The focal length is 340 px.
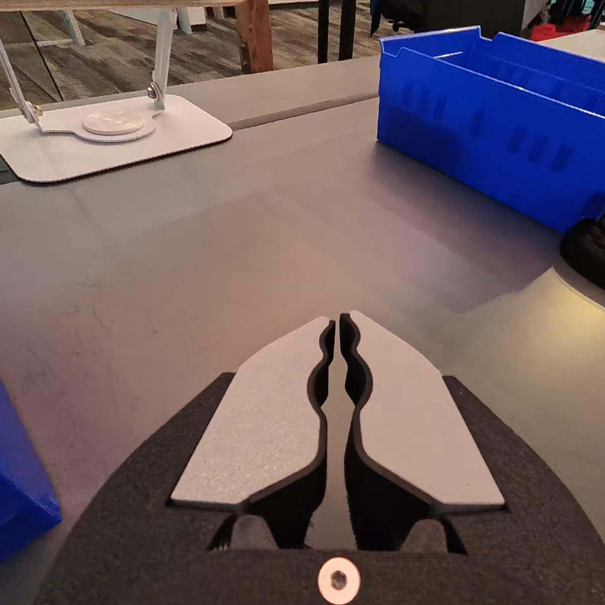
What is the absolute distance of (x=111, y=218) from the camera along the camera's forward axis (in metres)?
0.337

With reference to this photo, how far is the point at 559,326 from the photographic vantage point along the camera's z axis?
24.7cm

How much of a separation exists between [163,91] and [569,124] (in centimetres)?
44.8

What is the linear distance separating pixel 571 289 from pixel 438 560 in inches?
12.68

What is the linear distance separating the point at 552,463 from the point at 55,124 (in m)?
0.575

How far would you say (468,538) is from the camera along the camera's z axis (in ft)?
0.166

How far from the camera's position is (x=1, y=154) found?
40.1 centimetres

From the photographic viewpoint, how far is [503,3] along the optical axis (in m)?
1.269

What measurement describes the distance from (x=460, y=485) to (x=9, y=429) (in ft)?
0.635

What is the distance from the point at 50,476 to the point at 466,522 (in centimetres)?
20.4

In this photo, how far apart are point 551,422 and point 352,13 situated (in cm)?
280.2

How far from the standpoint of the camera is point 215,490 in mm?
64

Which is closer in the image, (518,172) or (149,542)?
(149,542)

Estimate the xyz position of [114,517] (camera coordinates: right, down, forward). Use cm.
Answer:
(-3.2, 3.9, 6.1)

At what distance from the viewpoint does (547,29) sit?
3.623 m

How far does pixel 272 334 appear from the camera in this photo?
24.3 centimetres

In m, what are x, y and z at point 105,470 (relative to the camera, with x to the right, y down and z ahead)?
(-0.099, 0.088, 0.180)

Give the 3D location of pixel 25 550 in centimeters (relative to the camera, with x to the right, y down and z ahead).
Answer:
(-12.1, 11.2, 15.6)

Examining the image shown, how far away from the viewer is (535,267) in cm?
29.7
